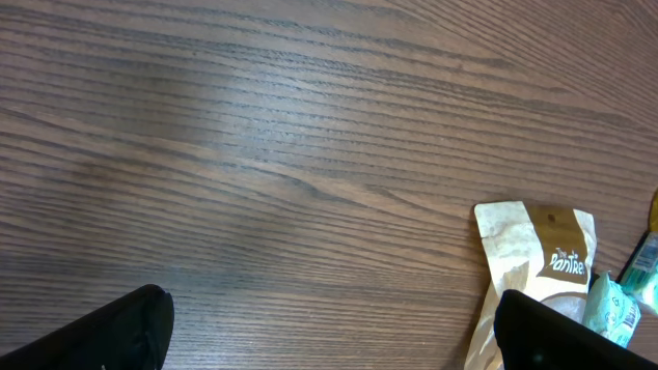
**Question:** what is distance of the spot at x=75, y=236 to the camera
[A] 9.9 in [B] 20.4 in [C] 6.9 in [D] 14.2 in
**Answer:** C

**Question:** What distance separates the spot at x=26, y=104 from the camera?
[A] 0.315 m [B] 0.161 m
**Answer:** B

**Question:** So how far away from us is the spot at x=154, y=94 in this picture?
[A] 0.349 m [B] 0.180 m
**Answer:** B

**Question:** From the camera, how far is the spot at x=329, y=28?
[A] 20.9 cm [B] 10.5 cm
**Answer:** A

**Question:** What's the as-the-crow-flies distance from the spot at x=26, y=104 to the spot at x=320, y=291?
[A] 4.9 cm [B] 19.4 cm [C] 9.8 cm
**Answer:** B

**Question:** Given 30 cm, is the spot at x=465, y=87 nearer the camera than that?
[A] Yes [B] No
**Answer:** A

